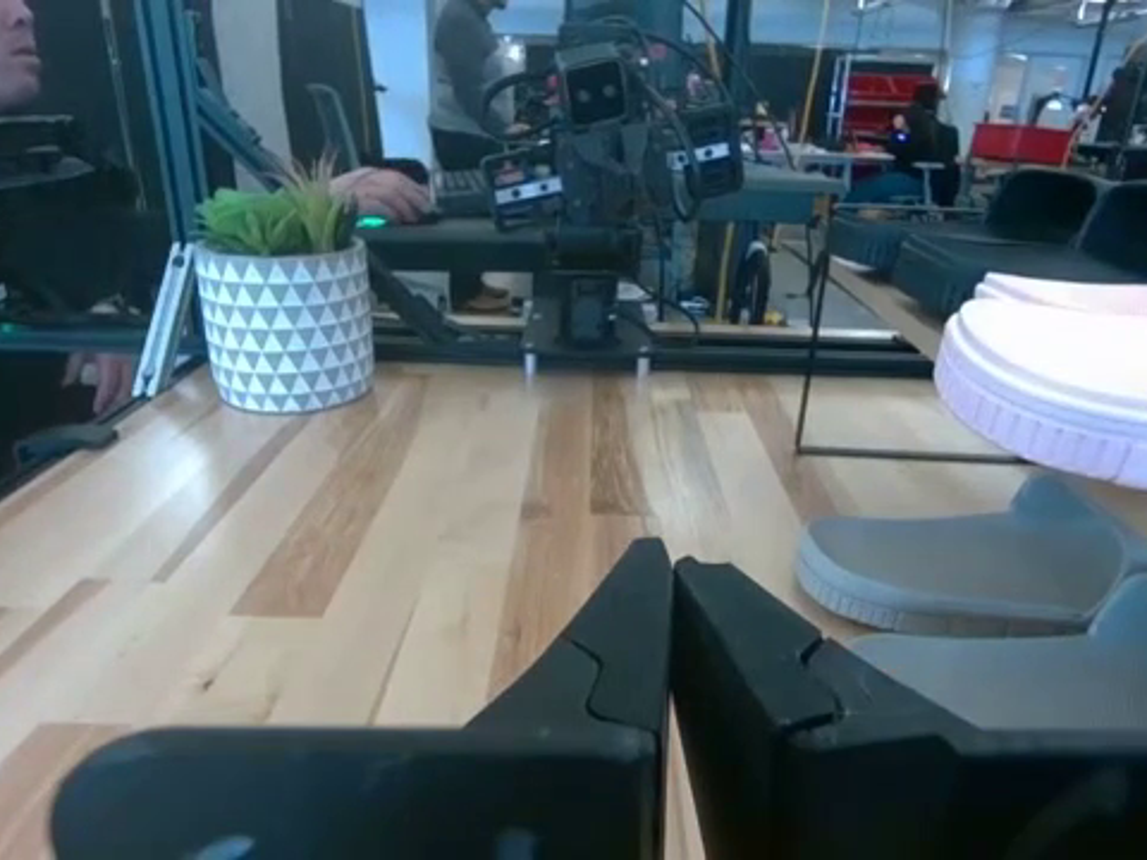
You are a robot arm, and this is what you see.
Edge to edge, how wide is the white patterned pot? Use meters.
Answer:
roughly 0.12m
